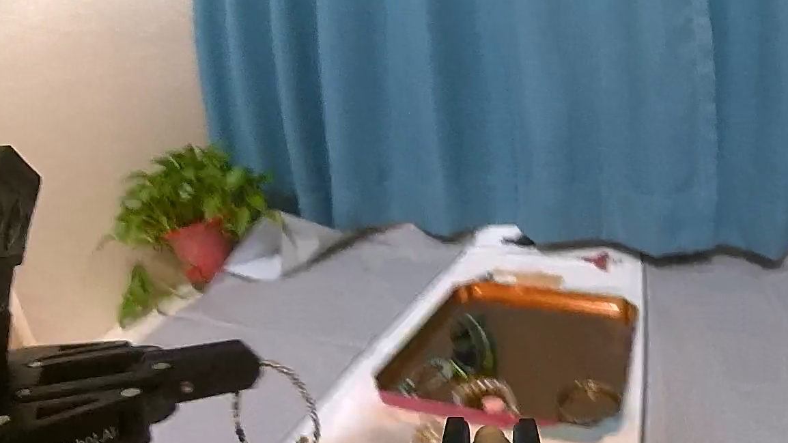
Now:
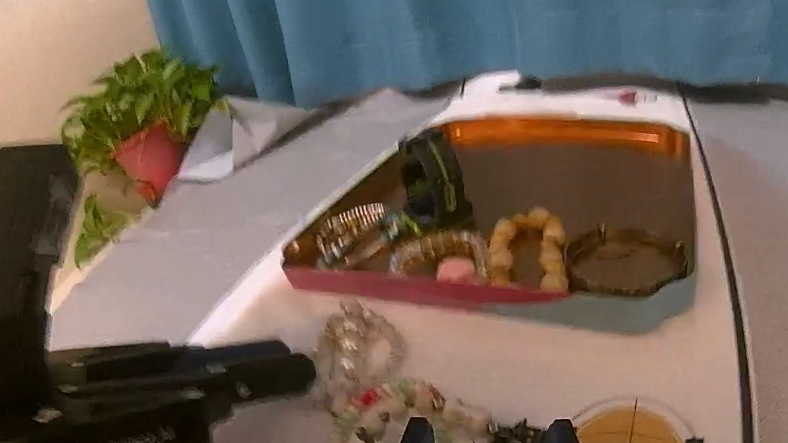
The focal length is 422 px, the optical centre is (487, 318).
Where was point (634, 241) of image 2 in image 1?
[593, 391]
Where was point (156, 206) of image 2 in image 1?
[202, 291]
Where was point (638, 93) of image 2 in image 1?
[609, 257]
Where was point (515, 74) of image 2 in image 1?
[516, 230]
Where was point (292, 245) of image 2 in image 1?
[382, 373]
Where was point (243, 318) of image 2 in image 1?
[348, 419]
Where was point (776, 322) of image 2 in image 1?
[667, 438]
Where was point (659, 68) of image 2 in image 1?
[628, 240]
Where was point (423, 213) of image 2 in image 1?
[467, 364]
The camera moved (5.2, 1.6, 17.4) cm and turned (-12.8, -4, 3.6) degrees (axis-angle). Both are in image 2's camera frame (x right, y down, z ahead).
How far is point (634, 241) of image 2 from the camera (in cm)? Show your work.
Same point in image 1: (593, 391)
Lens distortion: too large to triangulate
Depth ≈ 21.6 cm
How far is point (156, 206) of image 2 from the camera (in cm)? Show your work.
Same point in image 1: (202, 291)
Lens distortion: too large to triangulate
Depth ≈ 58.5 cm
